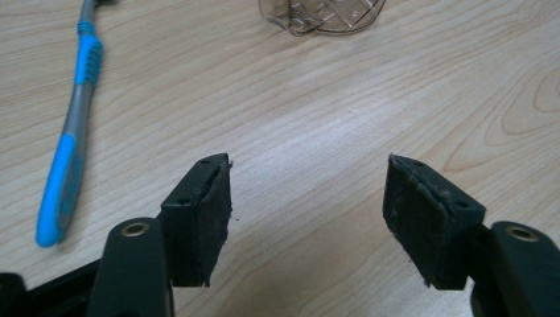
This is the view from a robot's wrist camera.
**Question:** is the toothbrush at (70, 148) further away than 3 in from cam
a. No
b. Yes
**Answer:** b

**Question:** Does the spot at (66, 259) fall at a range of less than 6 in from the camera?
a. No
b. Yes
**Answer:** b

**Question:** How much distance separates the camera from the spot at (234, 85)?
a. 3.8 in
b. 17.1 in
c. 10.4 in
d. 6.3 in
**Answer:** d

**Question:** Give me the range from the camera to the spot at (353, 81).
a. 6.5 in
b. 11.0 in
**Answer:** a

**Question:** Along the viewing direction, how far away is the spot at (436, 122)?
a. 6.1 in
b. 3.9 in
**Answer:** a

